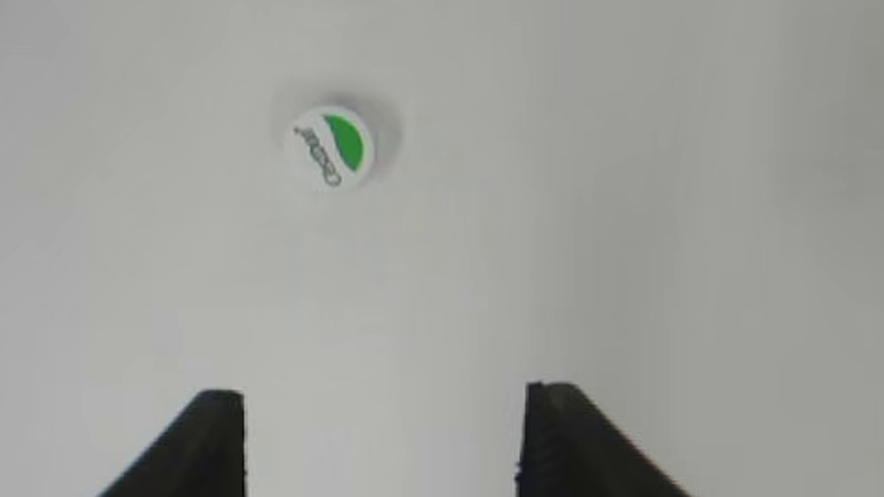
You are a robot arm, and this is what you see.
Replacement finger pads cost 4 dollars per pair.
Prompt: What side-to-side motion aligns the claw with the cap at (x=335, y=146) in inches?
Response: 0.5 in to the left, more or less.

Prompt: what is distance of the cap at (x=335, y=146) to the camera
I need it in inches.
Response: 11.3 in or so.

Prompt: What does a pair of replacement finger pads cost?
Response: 4 dollars

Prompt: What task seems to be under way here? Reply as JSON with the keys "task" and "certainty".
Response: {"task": "possibly moving the gripper to pick up the small round item", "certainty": "low"}

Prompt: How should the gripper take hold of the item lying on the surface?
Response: Come straight down over it with the fingers open, then close them gently on its sides.

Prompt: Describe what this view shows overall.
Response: A plain, pale grey-white surface fills most of the view, with a small round white item bearing a green patch and dark lettering in the upper left part. Two dark gripper fingers reach in from the bottom edge, with nothing visible between them.

